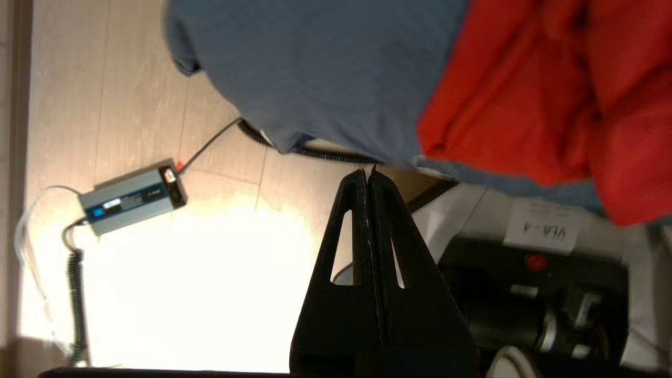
**Question:** Before I pick it up, is the grey power box located at <131, 197> wider than 180 mm?
**Answer:** no

**Question:** Work out which of the grey power box located at <131, 197> and the garment located at <525, 94> is closer to the camera.
**Answer:** the garment

